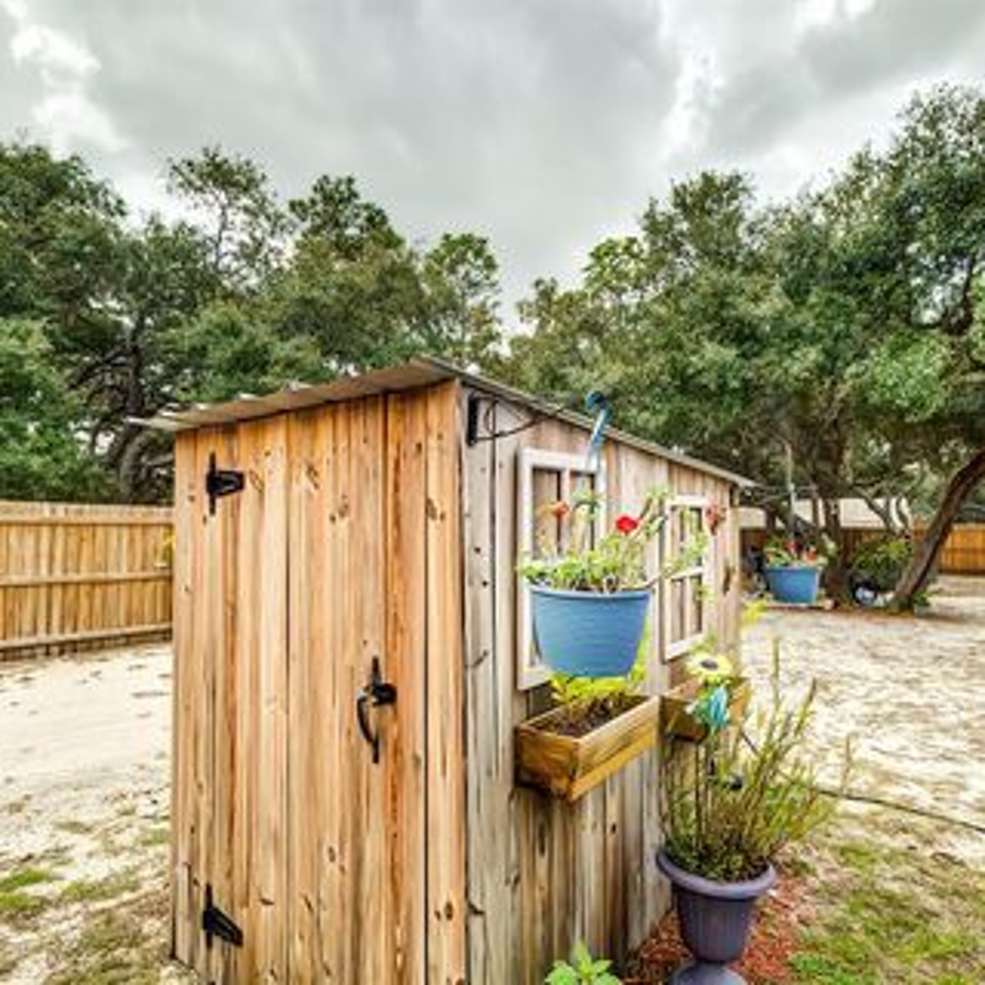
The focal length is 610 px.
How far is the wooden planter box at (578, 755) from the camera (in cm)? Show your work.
Edge pixels: (514, 760), (656, 741)
Physical size ≈ 36.0 cm
Apparent size = √((656 - 514)² + (760 - 741)²) = 143 px
Distance from the camera = focal length · physical size / apparent size = 610 · 36.0 / 143 = 153.6 cm
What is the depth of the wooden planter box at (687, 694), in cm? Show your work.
Edge pixels: (660, 710), (749, 702)
Physical size ≈ 31.4 cm
Apparent size = √((749 - 660)² + (710 - 702)²) = 89 px
Distance from the camera = focal length · physical size / apparent size = 610 · 31.4 / 89 = 215.2 cm
